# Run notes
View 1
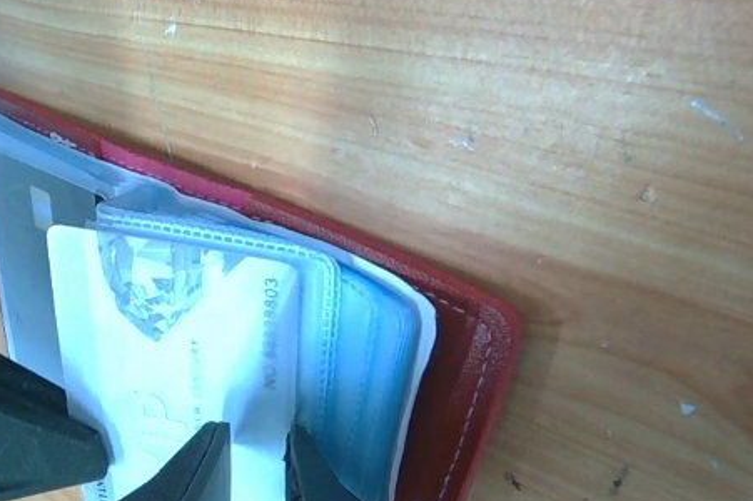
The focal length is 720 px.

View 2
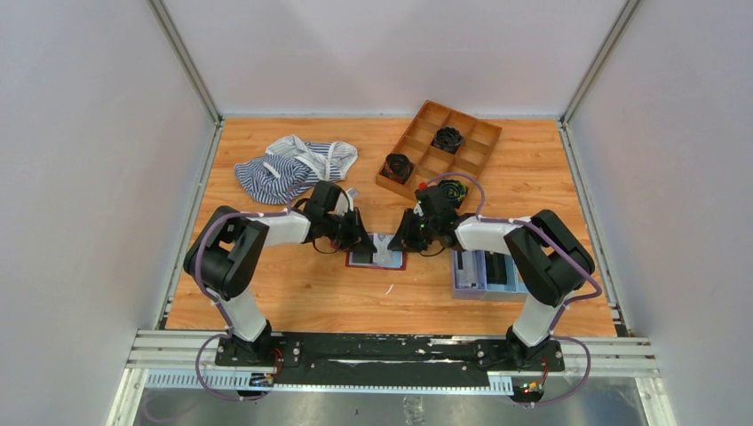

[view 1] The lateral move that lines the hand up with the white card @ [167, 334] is 1.8 cm left.
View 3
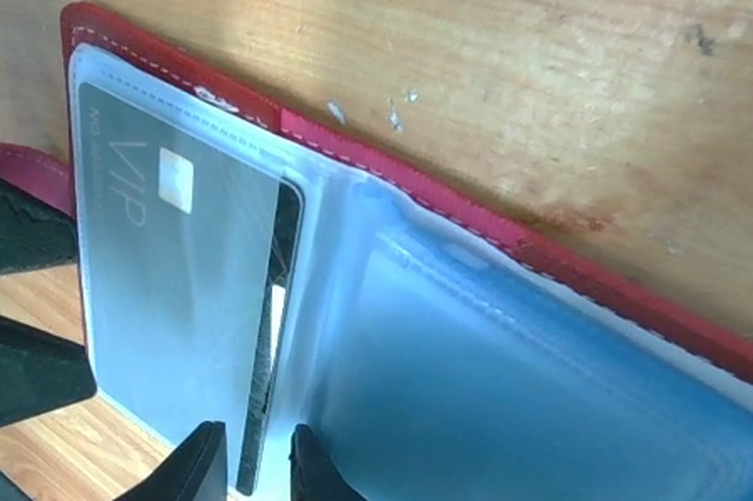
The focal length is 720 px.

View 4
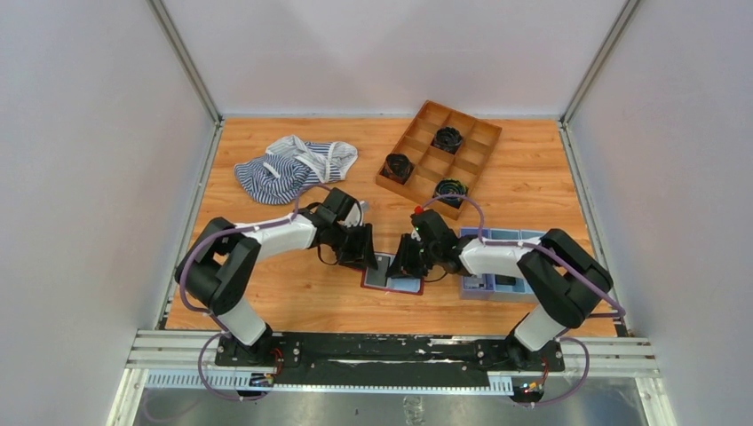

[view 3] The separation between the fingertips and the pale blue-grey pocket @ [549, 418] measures 6.8 cm.
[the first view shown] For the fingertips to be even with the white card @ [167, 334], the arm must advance 1.8 cm.
